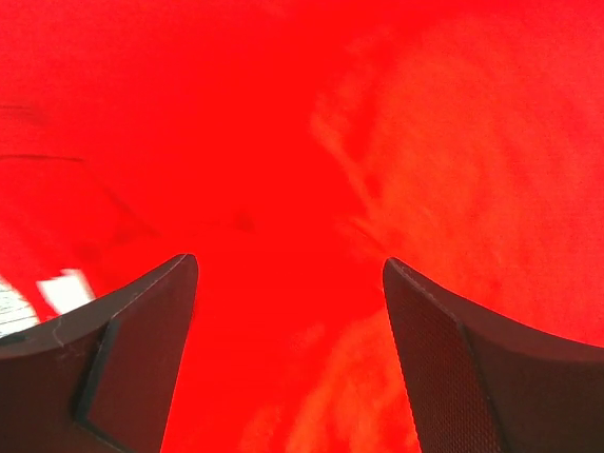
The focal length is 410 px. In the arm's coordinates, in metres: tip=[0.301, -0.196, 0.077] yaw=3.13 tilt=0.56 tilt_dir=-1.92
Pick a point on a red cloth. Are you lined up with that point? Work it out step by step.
Red cloth: at (294, 123)
Going straight down, the gripper lands at: (264, 213)
Gap right in the image ≈ 0.015 m
Gap up in the image ≈ 0.043 m
Image right, in the arm's axes = (cos(yaw), sin(yaw)) = (cos(3.13), sin(3.13)) = (-1.000, 0.012)
Image up, in the arm's axes = (-sin(yaw), cos(yaw)) = (-0.012, -1.000)
Move = gap right · image right + gap up · image up = 0.015 · (-1.000, 0.012) + 0.043 · (-0.012, -1.000) = (-0.016, -0.043) m
Goal = tip + move = (0.301, -0.196) + (-0.016, -0.043) = (0.285, -0.239) m
Distance to move = √((-0.016)² + (-0.043)²) = 0.046 m
Lined up (within 0.02 m)? 0.046 ≥ 0.02, so no
